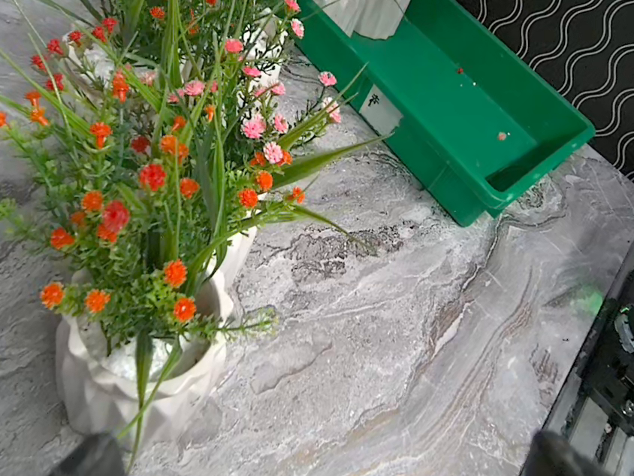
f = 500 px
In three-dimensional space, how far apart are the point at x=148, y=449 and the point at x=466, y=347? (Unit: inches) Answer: Close to 10.0 inches.
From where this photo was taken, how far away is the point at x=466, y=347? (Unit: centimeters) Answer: 42.6 centimeters, roughly.
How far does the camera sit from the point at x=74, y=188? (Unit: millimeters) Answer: The depth is 222 millimeters.
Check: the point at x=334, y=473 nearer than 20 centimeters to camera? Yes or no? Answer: No.
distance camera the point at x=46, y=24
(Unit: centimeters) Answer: The camera is 45.3 centimeters from the point at x=46, y=24.
